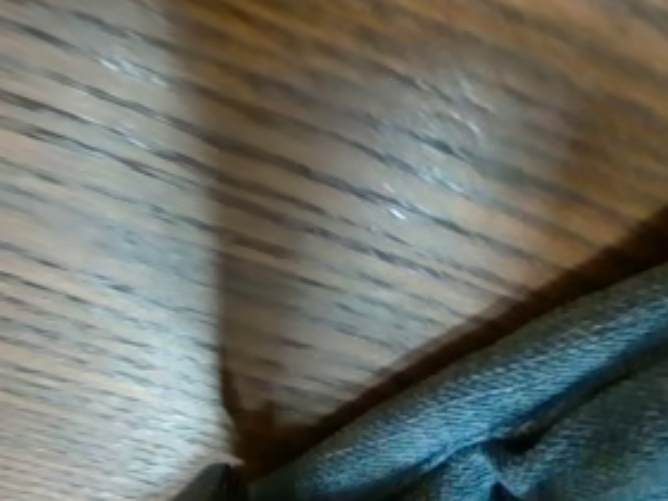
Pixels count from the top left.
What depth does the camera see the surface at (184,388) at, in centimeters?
Close to 9.3 cm.

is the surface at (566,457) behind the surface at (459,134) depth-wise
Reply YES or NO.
YES

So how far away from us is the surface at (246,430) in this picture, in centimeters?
It's about 9.8 cm away.

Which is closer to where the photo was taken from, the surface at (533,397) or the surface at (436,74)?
Looks like the surface at (436,74).

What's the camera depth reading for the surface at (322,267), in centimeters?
Estimated at 7.7 cm.

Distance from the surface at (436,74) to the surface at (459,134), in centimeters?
I'd say 0.6 cm.

